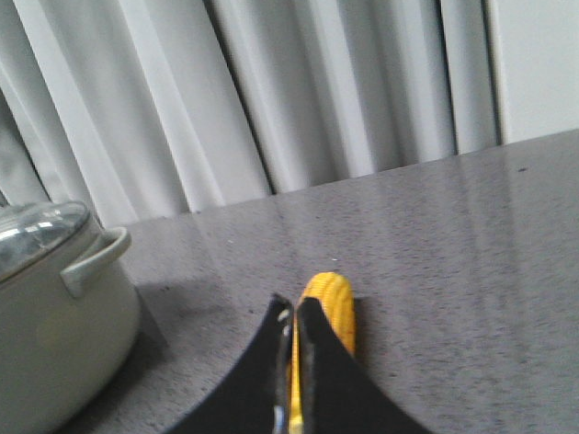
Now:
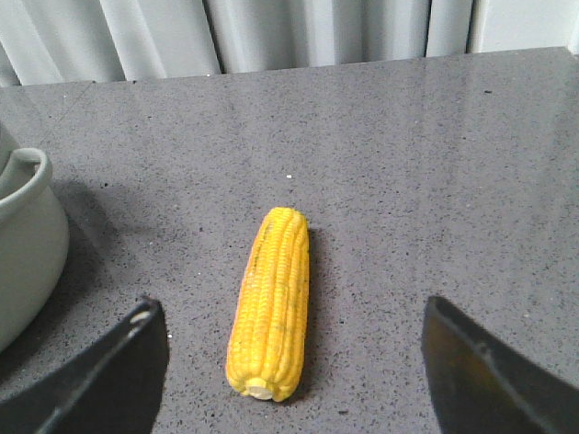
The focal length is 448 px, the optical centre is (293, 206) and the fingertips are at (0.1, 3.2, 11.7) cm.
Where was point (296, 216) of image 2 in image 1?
[339, 278]
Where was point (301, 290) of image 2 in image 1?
[345, 338]
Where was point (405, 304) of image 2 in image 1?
[459, 352]
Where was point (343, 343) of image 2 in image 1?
[395, 394]
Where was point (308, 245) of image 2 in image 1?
[352, 305]
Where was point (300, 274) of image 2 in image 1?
[343, 323]
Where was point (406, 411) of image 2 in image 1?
out of view
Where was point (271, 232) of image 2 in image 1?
[314, 290]
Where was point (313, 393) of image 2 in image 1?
out of view
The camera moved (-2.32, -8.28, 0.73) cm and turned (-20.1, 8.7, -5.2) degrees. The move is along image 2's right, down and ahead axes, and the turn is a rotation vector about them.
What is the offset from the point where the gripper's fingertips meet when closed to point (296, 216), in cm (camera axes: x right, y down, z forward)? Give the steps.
Same point in image 1: (339, 278)
Lens distortion: small
Without the rotation = (339, 278) rotated by (20.1, -8.7, 5.2) degrees = (271, 120)
Shift in y = 120 − 216 = -96 px
Pixels from centre = 120 − 206 = -86 px
Depth = (focal length × move down − pixels from centre × move ahead) ÷ shift = (448 × (-8.28) − (-86) × 0.73) ÷ (-96) = (-3709.44 − (-62.78)) ÷ (-96) = -3646.66 ÷ (-96) = 38.0 cm
Right of the camera = (x − centre x) × depth ÷ focal length = (296 − 293) × 38.0 ÷ 448 = 0.3 cm
Down from the camera = (y − centre y) × depth ÷ focal length = (216 − 206) × 38.0 ÷ 448 = 0.8 cm
From the fingertips = (right, down, depth) − fingertips = (0.3, 0.8, 38.0) − (0.1, 3.2, 11.7) = (0.2, -2.4, 26.3) cm
Between the fingers? no
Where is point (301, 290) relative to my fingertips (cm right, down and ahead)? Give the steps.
Same point in image 1: (345, 338)
Lens distortion: small
Without the rotation = (345, 338) rotated by (20.1, -8.7, 5.2) degrees = (271, 178)
Shift in y = 178 − 290 = -112 px
Pixels from centre = 178 − 206 = -28 px
Depth = (focal length × move down − pixels from centre × move ahead) ÷ shift = (448 × (-8.28) − (-28) × 0.73) ÷ (-112) = (-3709.44 − (-20.44)) ÷ (-112) = -3689 ÷ (-112) = 32.9 cm
Right of the camera = (x − centre x) × depth ÷ focal length = (301 − 293) × 32.9 ÷ 448 = 0.6 cm
Down from the camera = (y − centre y) × depth ÷ focal length = (290 − 206) × 32.9 ÷ 448 = 6.2 cm
From the fingertips = (right, down, depth) − fingertips = (0.6, 6.2, 32.9) − (0.1, 3.2, 11.7) = (0.5, 3.0, 21.2) cm
Between the fingers? no
